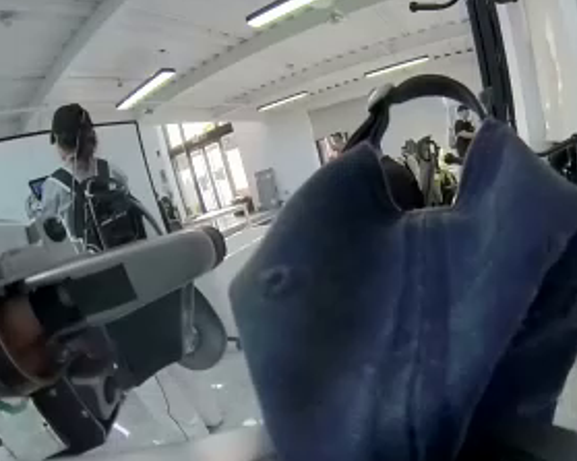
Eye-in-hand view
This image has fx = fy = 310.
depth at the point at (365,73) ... 167.4 in
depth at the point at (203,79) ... 173.2 in
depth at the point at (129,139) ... 85.3 in
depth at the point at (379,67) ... 164.2 in
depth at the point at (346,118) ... 180.3 in
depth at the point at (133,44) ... 127.1 in
